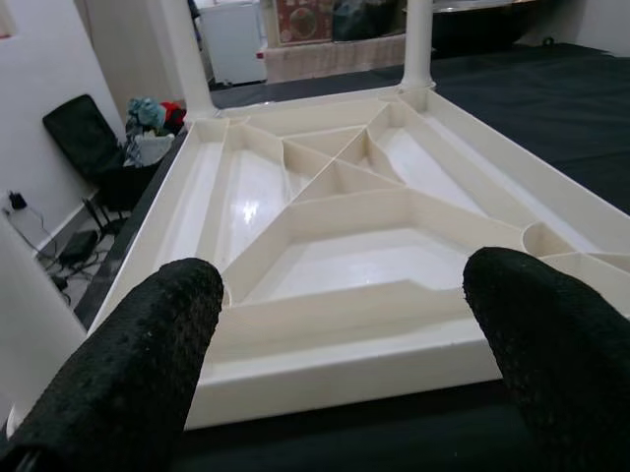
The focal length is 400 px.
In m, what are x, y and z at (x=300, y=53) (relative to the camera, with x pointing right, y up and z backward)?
(-0.055, 0.532, -1.186)

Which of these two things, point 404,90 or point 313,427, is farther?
point 404,90

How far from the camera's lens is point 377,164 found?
415mm

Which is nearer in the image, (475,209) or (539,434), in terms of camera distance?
(539,434)

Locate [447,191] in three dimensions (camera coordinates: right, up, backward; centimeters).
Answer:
(11.8, 3.9, -37.0)

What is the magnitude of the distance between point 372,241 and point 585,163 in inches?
9.88

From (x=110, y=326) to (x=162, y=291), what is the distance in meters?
0.013

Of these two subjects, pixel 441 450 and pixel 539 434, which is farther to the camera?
pixel 441 450

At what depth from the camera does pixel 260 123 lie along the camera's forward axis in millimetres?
538

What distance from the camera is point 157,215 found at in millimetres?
338

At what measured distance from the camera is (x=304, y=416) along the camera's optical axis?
0.631ft

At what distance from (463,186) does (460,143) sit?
107 mm

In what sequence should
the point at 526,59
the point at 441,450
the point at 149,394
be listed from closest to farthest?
the point at 149,394 < the point at 441,450 < the point at 526,59

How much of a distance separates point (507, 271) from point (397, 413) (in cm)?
13.0

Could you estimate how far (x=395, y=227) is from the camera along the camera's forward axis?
31.9 centimetres

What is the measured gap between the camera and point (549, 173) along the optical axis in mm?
325

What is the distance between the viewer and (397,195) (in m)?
0.316

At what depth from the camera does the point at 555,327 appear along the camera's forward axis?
0.071m

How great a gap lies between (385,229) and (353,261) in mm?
45

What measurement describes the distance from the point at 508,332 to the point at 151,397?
2.76 inches

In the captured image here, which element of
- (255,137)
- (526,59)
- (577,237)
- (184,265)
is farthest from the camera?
(526,59)

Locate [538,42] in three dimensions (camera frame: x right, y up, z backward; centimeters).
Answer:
(53.1, 46.2, -97.1)

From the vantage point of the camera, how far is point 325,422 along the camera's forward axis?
189 mm
